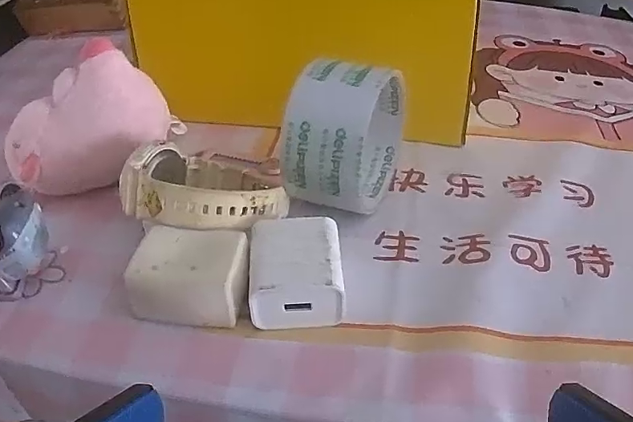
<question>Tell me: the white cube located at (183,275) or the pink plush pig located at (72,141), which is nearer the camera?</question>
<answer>Looking at the white cube located at (183,275) and the pink plush pig located at (72,141), what sits nearer the lens is the white cube.</answer>
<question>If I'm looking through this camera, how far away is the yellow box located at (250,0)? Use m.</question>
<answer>The estimated depth of the yellow box located at (250,0) from the camera is 0.356 m.</answer>
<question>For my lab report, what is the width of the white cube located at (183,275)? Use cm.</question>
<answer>The true width of the white cube located at (183,275) is 5.7 cm.</answer>
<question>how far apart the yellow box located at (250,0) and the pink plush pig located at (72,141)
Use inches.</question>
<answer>Between the yellow box located at (250,0) and the pink plush pig located at (72,141), the distance is 5.6 in.</answer>
